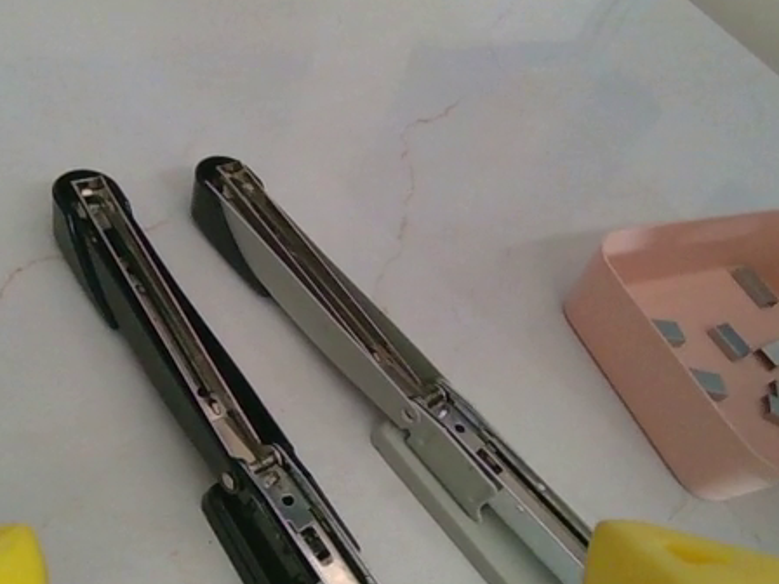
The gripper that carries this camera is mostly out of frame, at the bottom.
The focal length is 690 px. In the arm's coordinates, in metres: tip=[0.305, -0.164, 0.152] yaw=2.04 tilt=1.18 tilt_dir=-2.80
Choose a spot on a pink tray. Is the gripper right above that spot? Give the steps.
Pink tray: at (647, 273)
Where the gripper would land: below the picture
Gap right in the picture: about 0.234 m
Gap up in the picture: about 0.228 m
Picture right, in the arm's axes = (cos(yaw), sin(yaw)) = (cos(2.04), sin(2.04)) = (-0.452, 0.892)
Picture up, in the arm's axes = (-sin(yaw), cos(yaw)) = (-0.892, -0.452)
Move = gap right * picture right + gap up * picture up = 0.234 * (-0.452, 0.892) + 0.228 * (-0.892, -0.452) = (-0.309, 0.106) m
New position = tip + move = (0.305, -0.164) + (-0.309, 0.106) = (-0.004, -0.058) m
Distance to move = sqrt((-0.309)^2 + 0.106^2) = 0.327 m
Lined up (within 0.02 m)? 0.327 >= 0.02, so no
